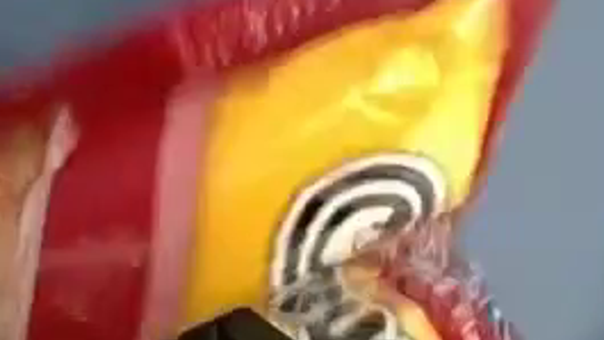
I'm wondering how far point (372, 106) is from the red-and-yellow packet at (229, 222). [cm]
2.2 centimeters.
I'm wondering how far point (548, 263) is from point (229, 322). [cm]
10.6 centimeters.
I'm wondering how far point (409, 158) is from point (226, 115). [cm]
2.6 centimeters.
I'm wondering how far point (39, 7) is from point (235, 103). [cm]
4.1 centimeters.
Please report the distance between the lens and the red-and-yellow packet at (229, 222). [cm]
9.0 centimeters.
